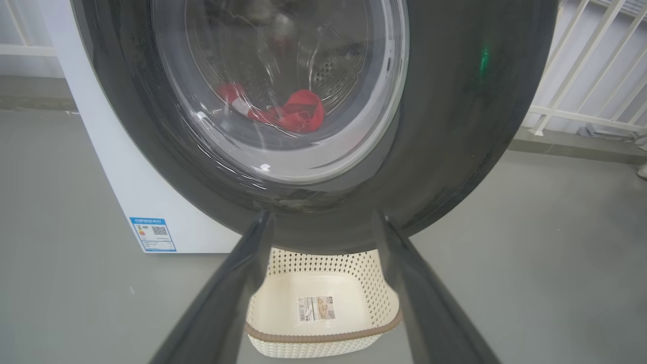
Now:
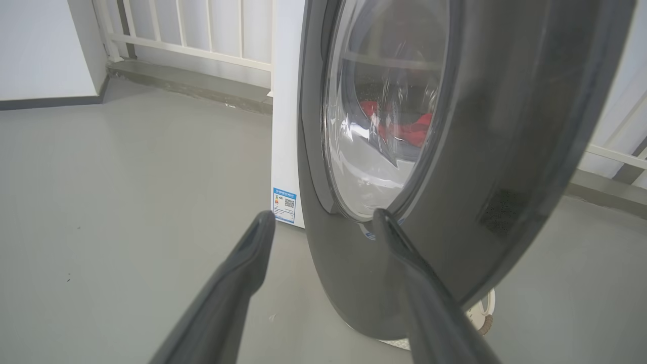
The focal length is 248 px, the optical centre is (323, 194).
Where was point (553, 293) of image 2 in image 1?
[456, 240]
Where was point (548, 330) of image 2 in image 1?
[458, 278]
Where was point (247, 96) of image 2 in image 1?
hidden
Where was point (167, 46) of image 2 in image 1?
out of view
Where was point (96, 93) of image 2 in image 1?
out of view
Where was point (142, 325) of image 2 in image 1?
out of view
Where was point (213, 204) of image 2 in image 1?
[55, 257]
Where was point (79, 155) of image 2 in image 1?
out of view
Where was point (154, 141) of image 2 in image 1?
out of view
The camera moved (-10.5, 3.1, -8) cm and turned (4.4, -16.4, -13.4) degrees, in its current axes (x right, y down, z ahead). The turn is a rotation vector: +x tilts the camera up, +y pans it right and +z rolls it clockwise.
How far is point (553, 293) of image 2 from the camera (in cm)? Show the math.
In image 1: (456, 240)
Lens distortion: too large to triangulate
Depth ≈ 72.9 cm
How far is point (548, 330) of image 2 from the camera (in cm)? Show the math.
In image 1: (458, 278)
Lens distortion: too large to triangulate
Depth ≈ 62.0 cm
